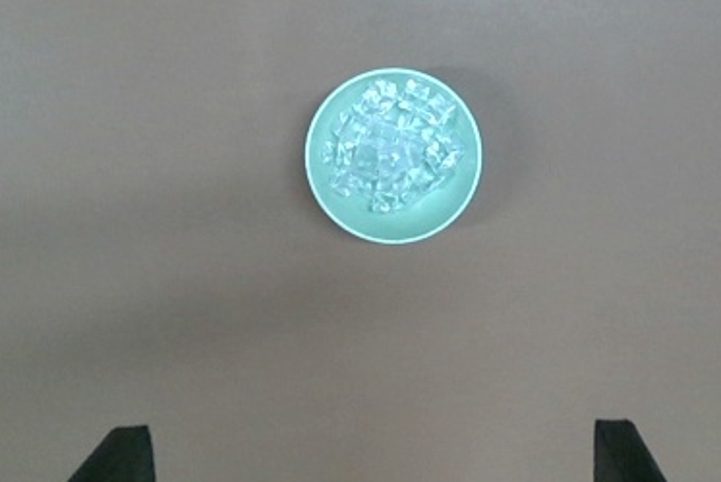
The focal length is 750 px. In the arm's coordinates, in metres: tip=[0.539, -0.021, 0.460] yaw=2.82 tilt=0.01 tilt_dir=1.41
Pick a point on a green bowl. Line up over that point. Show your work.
Green bowl: pixel (422, 219)
Going straight down, the gripper lands at: (403, 168)
Gap right in the picture: about 0.015 m
Gap up in the picture: about -0.040 m
Picture right, in the arm's axes = (cos(yaw), sin(yaw)) = (cos(2.82), sin(2.82)) = (-0.949, 0.316)
Picture up, in the arm's axes = (-sin(yaw), cos(yaw)) = (-0.316, -0.949)
Move = gap right * picture right + gap up * picture up = 0.015 * (-0.949, 0.316) + (-0.040) * (-0.316, -0.949) = (-0.002, 0.043) m
Target = tip + move = (0.539, -0.021) + (-0.002, 0.043) = (0.537, 0.022) m
Distance to move = sqrt((-0.002)^2 + 0.043^2) = 0.043 m
Lined up before the move (within 0.02 m)? 0.043 >= 0.02, so no
